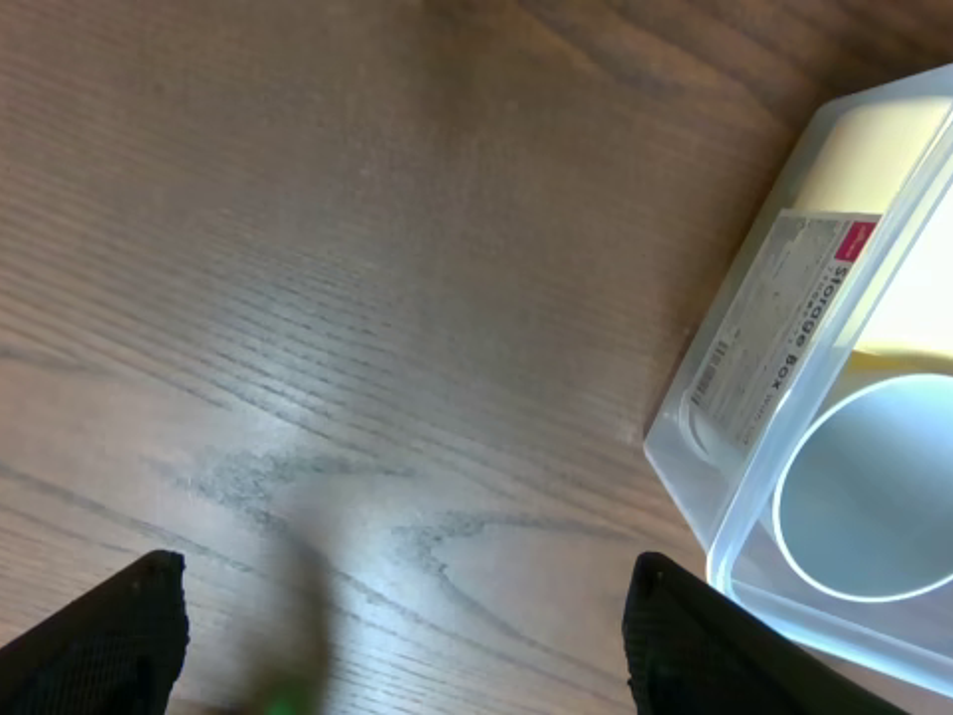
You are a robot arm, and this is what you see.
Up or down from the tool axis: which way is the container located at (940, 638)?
Go down.
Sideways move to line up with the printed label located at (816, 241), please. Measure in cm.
That's 13.8 centimeters to the right.
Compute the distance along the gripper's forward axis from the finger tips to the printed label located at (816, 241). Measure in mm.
The printed label located at (816, 241): 134 millimeters.
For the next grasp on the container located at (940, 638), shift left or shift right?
Right!
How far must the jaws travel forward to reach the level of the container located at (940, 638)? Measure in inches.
3.6 inches more.
